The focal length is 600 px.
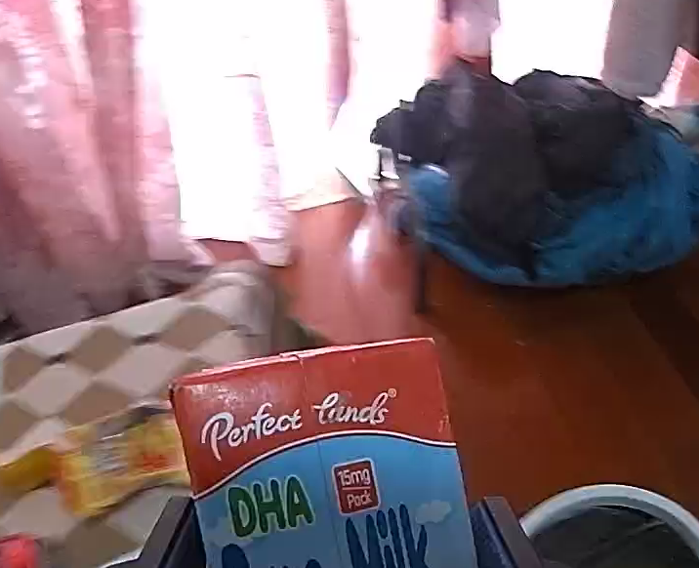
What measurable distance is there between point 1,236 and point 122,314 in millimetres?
530

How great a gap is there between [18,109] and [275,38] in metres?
0.455

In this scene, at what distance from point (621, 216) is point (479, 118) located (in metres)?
0.296

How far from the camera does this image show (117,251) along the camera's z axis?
1063 mm

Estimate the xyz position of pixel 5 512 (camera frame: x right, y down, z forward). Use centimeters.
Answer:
(-24.9, 15.9, 35.8)

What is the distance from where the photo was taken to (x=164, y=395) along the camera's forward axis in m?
0.427

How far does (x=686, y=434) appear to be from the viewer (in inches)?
33.47

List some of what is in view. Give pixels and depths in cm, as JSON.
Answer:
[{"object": "milk carton", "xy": [342, 559], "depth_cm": 9.2}]

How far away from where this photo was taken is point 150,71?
88.3 cm

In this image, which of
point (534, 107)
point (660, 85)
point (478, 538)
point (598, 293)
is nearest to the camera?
point (478, 538)

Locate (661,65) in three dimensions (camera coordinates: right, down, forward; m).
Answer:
(0.509, -0.371, 0.849)

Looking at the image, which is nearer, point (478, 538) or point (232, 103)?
point (478, 538)

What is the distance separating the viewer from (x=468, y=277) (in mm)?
1139

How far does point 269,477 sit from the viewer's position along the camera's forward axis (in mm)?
95

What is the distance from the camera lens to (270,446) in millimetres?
97

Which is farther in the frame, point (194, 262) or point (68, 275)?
point (194, 262)

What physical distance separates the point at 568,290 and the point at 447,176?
0.328m

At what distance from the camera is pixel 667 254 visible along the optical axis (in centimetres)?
103.1
